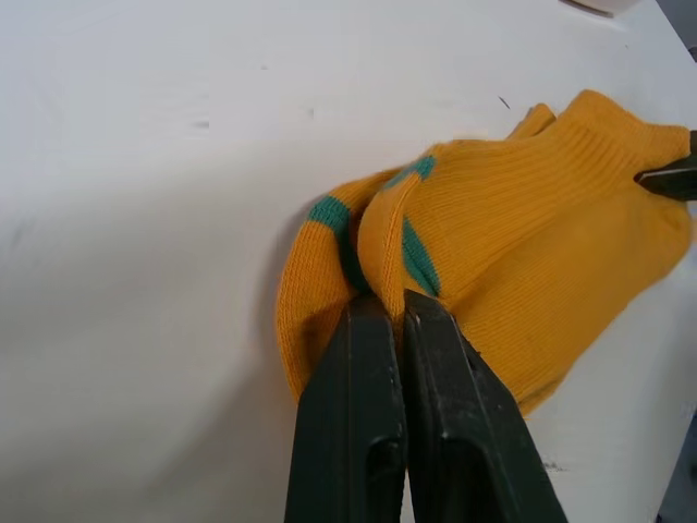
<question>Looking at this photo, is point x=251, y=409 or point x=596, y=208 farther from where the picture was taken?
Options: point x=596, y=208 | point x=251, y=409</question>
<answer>point x=596, y=208</answer>
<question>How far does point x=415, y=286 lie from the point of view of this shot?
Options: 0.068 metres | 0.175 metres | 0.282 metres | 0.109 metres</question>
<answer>0.109 metres</answer>
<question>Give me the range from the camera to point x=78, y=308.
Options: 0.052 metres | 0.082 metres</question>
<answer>0.082 metres</answer>
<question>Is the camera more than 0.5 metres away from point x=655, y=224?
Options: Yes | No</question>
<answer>No</answer>
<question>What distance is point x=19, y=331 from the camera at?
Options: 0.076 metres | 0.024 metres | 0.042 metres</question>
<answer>0.076 metres</answer>
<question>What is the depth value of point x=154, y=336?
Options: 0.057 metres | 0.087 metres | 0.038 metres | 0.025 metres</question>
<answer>0.087 metres</answer>
